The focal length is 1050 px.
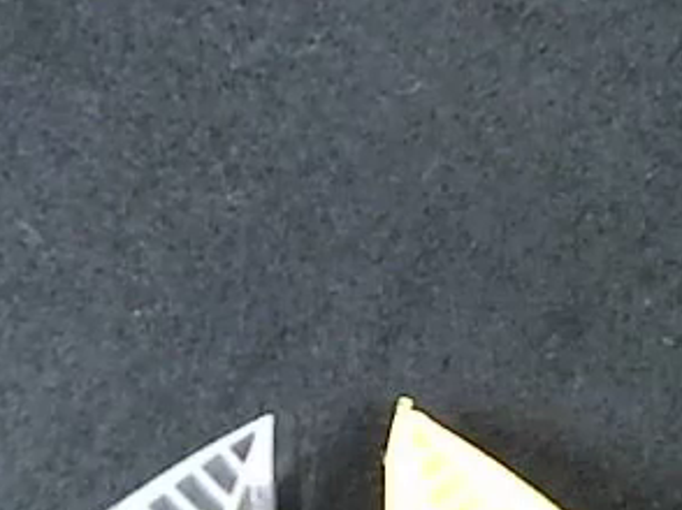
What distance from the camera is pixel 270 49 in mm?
129

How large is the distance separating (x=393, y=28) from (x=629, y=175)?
3.4cm

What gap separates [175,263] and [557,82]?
0.170 ft

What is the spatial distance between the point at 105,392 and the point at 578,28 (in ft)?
0.239

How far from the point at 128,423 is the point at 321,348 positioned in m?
0.025

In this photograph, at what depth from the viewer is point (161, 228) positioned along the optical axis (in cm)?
12.8

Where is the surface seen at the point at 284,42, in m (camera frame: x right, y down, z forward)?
(-0.007, -0.026, 0.129)

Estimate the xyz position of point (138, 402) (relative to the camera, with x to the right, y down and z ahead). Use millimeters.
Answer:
(-24, 18, 127)

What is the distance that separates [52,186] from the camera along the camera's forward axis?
0.426 ft

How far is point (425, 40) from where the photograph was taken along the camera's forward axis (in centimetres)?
12.8

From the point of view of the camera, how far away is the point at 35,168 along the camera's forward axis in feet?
0.427

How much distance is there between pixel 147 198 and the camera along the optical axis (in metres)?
0.129

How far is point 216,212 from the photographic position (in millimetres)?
128

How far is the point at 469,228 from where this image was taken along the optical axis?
130mm

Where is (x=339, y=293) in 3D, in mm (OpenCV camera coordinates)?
(0, 5, 129)

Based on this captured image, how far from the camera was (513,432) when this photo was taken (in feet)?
0.417

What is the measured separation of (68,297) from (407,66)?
5.0 centimetres
